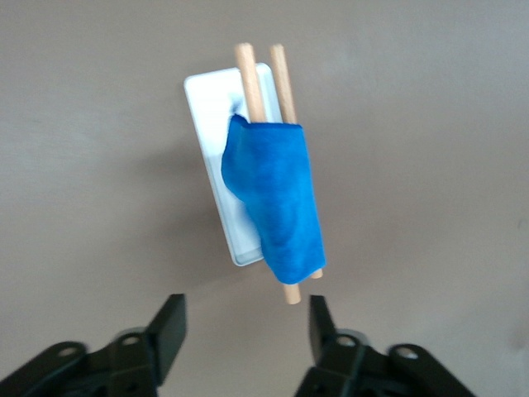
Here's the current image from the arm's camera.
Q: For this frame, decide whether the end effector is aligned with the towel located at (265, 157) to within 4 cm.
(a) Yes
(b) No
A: b
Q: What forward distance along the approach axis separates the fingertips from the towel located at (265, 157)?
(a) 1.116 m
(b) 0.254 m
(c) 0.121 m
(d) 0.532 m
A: c
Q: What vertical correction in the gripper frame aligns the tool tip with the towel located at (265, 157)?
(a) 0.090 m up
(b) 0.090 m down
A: a
